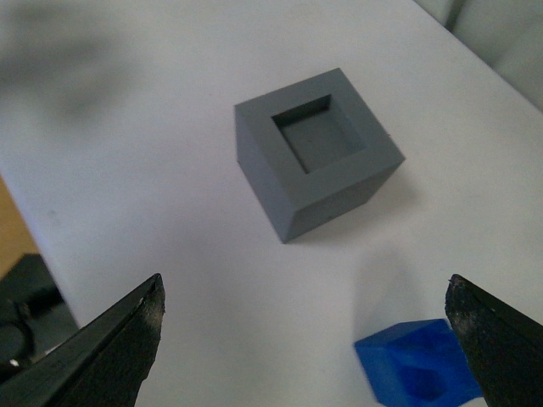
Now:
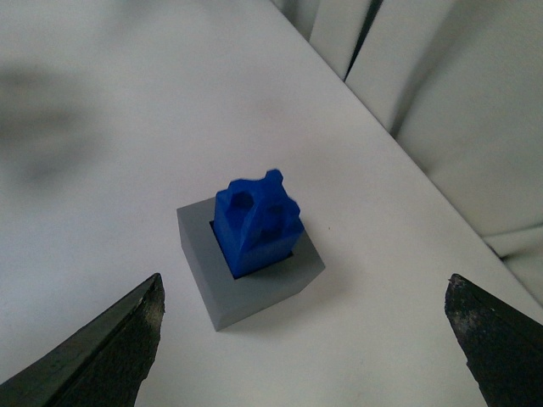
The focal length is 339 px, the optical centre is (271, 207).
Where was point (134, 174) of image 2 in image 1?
[172, 97]
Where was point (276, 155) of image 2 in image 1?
[322, 61]
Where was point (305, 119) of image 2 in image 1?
[347, 21]
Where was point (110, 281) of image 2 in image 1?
[167, 207]
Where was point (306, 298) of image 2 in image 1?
[375, 207]
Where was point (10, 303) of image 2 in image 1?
[73, 235]
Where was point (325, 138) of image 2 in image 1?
[372, 40]
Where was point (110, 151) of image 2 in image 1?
[143, 77]
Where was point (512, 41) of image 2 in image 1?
out of view
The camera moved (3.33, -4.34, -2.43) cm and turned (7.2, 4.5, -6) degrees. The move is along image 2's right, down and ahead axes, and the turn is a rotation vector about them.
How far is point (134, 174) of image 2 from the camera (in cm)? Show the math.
In image 1: (172, 97)
Lens distortion: small
Without the rotation = (172, 97) rotated by (-7.2, -4.5, 6) degrees = (156, 129)
Shift in y = 129 - 174 = -45 px
Pixels from centre = 129 - 207 = -78 px
Depth = (focal length * move down - pixels from centre * move ahead) / shift = (339 * (-4.34) - (-78) * (-2.43)) / (-45) = (-1471.26 - 189.54) / (-45) = -1660.8 / (-45) = 36.9 cm
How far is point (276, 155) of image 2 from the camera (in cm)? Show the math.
In image 1: (322, 61)
Lens distortion: small
Without the rotation = (322, 61) rotated by (-7.2, -4.5, 6) degrees = (305, 115)
Shift in y = 115 - 155 = -40 px
Pixels from centre = 115 - 207 = -92 px
Depth = (focal length * move down - pixels from centre * move ahead) / shift = (339 * (-4.34) - (-92) * (-2.43)) / (-40) = (-1471.26 - 223.56) / (-40) = -1694.82 / (-40) = 42.4 cm
